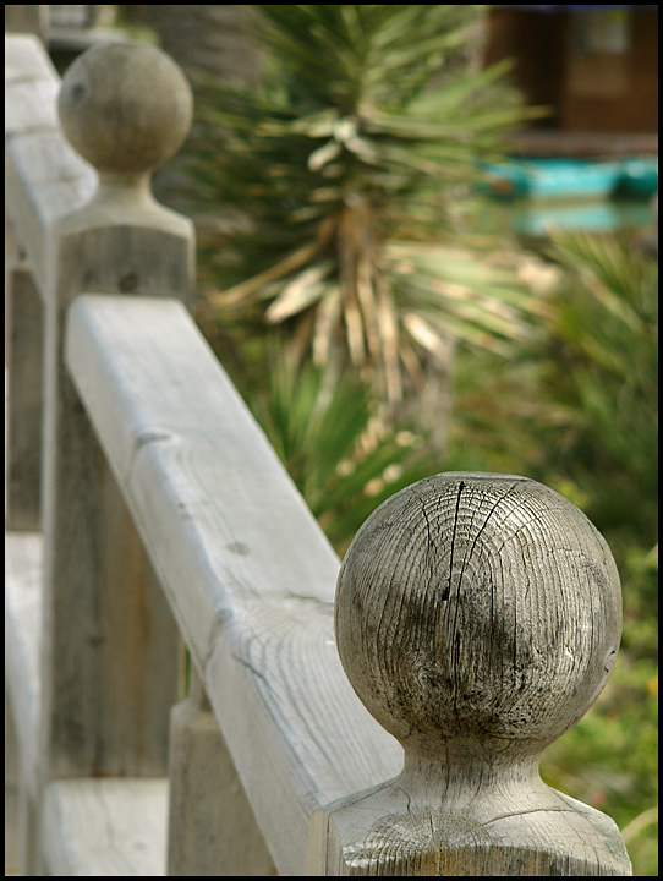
### I'm about to grab the sphere-shaped post cap at <477, 617>. How wide is it? [cm]
10.8

### Which one is more distant from the lens: the sphere-shaped post cap at <477, 617> or the wooden beam at <228, 561>?
wooden beam

### From this photo, how wide is the wooden beam at <228, 561>? [cm]
8.8

